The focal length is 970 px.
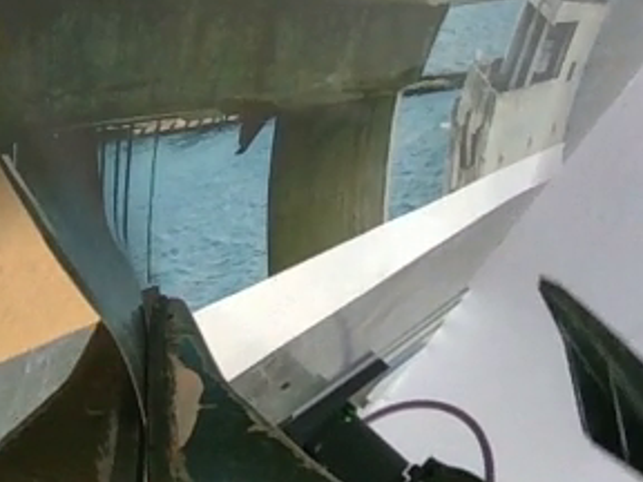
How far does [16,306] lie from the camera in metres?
0.187

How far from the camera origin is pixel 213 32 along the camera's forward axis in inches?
6.67

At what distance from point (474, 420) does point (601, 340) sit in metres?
0.597

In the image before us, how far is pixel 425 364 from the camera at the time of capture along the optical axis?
981mm

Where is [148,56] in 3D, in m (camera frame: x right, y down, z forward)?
(-0.029, -0.030, 0.155)

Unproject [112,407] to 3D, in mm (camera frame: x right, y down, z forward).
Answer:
(-21, 17, 96)

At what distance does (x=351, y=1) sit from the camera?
0.214 metres

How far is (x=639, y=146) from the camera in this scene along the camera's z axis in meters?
0.853

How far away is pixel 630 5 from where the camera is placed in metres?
0.559

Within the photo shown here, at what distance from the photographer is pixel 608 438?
16.69 inches

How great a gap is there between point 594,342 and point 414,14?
18.5cm

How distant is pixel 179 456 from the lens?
0.278 ft

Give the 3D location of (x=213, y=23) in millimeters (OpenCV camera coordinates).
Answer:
(-19, -38, 168)

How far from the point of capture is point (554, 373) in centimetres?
92.7
